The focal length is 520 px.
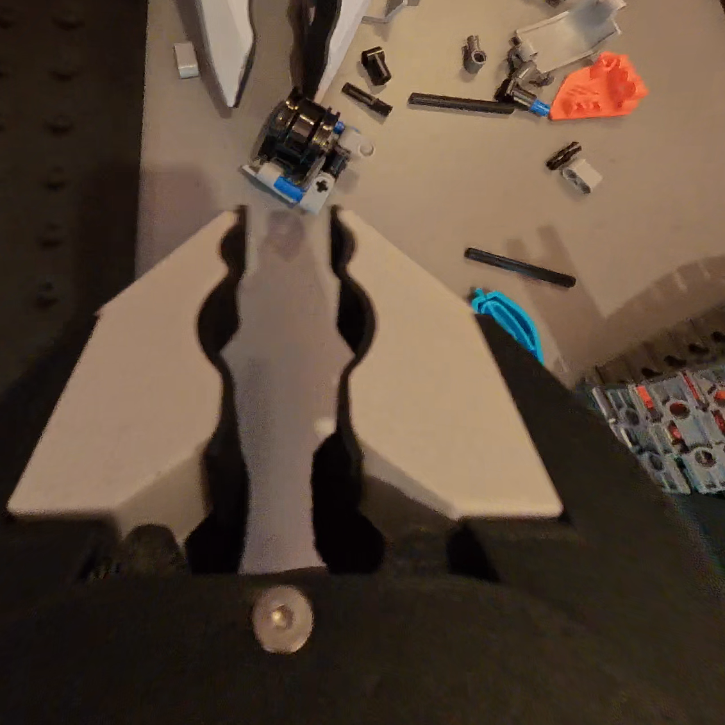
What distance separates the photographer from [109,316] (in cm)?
8.7

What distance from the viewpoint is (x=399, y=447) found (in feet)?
0.247

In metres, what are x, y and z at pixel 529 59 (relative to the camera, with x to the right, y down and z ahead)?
(0.073, -0.137, 0.222)

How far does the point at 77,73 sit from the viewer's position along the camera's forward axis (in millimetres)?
163

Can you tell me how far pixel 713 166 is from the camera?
25.1 centimetres

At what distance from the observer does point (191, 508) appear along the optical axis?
0.073 m

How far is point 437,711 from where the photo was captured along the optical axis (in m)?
0.052

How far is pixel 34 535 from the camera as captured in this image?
6.0cm

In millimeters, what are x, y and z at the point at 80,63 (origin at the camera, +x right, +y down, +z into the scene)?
(-107, -112, 163)

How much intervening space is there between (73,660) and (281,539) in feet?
0.516

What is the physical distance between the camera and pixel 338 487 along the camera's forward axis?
0.679 feet

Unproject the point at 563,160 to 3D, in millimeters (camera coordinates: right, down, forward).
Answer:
(85, -90, 227)

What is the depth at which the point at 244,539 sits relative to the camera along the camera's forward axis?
0.651ft
